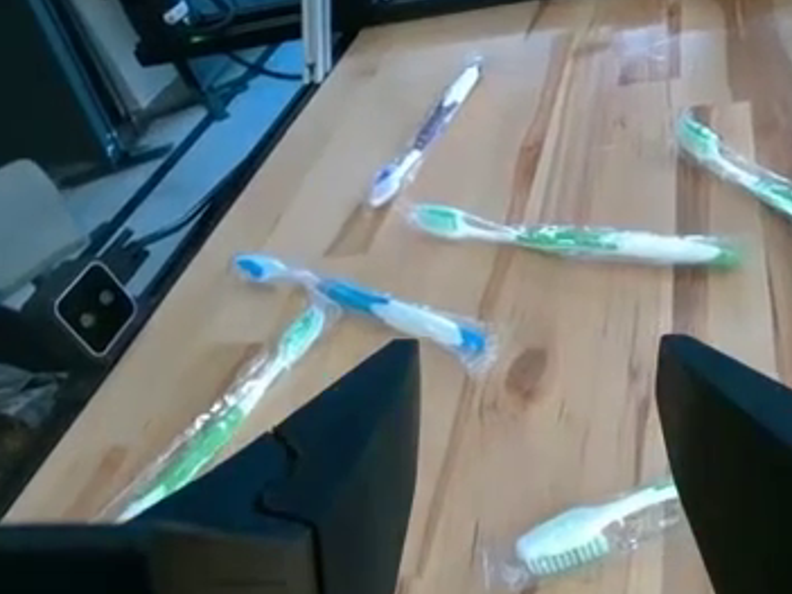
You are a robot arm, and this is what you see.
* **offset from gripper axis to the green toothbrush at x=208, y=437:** Left 143 mm, then down 159 mm
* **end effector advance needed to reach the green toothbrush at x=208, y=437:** 199 mm
